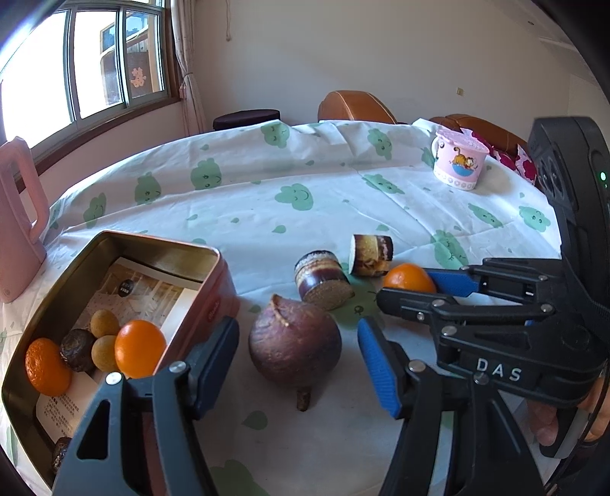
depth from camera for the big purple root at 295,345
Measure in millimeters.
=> Approx. 96 mm
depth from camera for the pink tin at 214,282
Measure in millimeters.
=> Approx. 124 mm
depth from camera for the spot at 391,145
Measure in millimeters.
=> Approx. 349 mm
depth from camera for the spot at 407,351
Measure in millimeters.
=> Approx. 133 mm
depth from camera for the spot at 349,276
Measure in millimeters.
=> Approx. 182 mm
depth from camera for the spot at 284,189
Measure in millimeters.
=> Approx. 289 mm
